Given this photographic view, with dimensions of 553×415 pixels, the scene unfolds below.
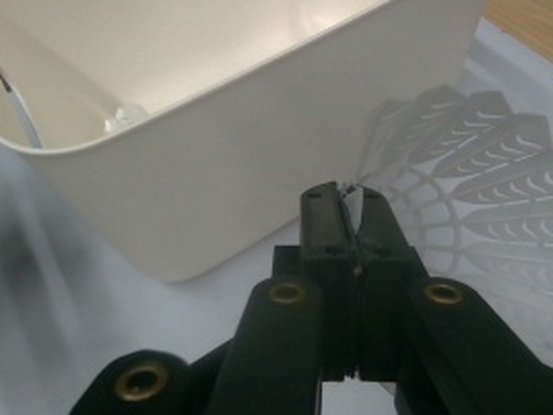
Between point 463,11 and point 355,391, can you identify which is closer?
point 463,11

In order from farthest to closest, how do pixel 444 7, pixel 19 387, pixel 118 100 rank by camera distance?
pixel 118 100, pixel 19 387, pixel 444 7

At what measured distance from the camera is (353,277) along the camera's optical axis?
80mm

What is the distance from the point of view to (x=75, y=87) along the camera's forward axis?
321 mm

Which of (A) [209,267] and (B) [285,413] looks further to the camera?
(A) [209,267]

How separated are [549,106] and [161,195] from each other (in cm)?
29.4

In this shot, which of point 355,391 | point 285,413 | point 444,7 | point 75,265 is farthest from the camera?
point 75,265

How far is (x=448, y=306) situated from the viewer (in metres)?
0.068

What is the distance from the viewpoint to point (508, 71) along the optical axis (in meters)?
0.346

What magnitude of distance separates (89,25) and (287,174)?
0.181 meters

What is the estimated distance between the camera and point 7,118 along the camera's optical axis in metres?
0.189

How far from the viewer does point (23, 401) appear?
0.258 meters

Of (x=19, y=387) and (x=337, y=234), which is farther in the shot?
(x=19, y=387)

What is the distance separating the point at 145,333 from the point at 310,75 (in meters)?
0.180

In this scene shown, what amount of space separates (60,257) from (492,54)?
36.1 cm

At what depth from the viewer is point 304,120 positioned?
0.208 metres

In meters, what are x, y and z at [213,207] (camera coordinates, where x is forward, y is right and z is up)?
(0.223, -0.031, 0.000)

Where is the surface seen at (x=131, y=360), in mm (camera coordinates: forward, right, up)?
(61, -19, -21)

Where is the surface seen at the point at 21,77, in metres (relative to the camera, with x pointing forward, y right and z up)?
(0.265, -0.149, 0.076)

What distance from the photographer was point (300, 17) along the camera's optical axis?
38.5 centimetres

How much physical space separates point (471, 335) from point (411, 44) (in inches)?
7.19

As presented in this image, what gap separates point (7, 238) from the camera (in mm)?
316

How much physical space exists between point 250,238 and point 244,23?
199mm
